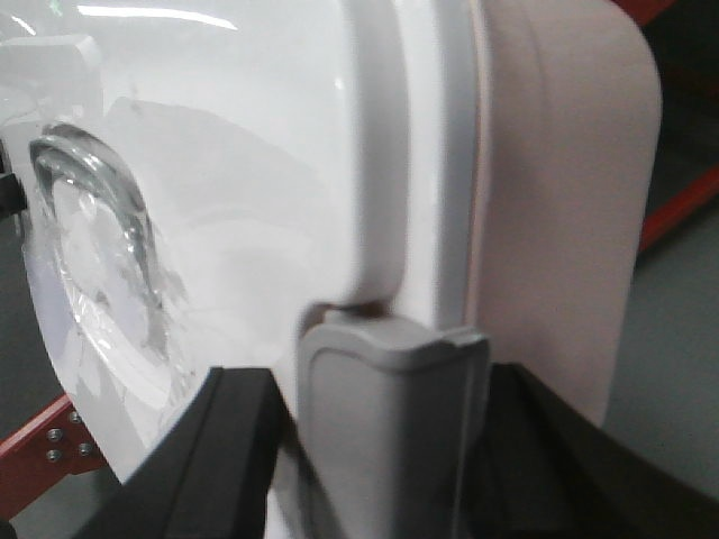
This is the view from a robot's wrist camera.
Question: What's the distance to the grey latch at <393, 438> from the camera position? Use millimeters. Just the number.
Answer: 89

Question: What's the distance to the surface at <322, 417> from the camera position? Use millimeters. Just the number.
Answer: 99

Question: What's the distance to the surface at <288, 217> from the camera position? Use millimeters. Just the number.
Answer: 115

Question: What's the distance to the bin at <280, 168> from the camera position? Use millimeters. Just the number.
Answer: 112

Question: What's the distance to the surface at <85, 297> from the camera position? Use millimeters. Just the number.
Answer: 290

